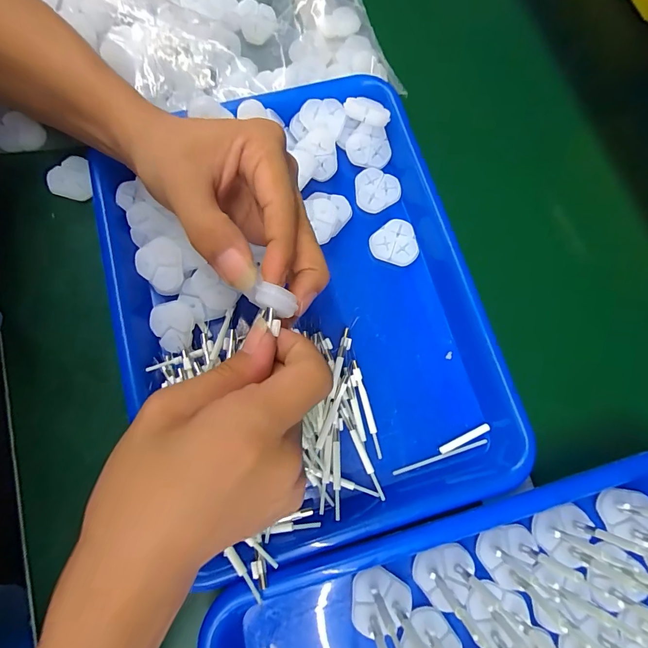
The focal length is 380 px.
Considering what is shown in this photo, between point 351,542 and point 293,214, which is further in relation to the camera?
point 351,542

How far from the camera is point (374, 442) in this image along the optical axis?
0.263 metres

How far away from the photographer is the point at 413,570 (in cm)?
24.0

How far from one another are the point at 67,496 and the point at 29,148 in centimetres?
27.7

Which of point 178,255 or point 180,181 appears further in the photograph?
point 178,255

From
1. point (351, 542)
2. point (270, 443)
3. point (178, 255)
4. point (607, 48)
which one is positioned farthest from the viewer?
point (607, 48)

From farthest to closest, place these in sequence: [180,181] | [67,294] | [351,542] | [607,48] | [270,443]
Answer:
[607,48], [67,294], [351,542], [180,181], [270,443]

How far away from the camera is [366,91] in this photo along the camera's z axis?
1.031ft

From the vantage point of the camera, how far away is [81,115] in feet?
0.777

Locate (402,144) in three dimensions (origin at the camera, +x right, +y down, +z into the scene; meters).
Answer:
(0.065, -0.149, 0.314)

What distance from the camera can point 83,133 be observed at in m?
0.251

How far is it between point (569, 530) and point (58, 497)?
33.0 cm

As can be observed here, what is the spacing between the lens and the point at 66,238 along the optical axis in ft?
0.980

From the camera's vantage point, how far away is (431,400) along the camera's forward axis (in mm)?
275

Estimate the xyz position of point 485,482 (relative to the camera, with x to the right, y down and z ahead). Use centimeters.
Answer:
(10.5, 10.3, 24.5)

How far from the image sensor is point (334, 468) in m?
0.251

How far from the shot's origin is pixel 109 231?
0.278 meters

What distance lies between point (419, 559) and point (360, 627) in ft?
0.173

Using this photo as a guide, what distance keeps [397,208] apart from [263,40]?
0.206 meters

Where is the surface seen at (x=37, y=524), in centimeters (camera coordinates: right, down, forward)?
(-18.1, 12.7, 23.8)

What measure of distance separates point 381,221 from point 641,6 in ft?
1.222

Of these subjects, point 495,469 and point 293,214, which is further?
point 495,469

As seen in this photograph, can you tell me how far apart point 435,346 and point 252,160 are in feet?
0.600
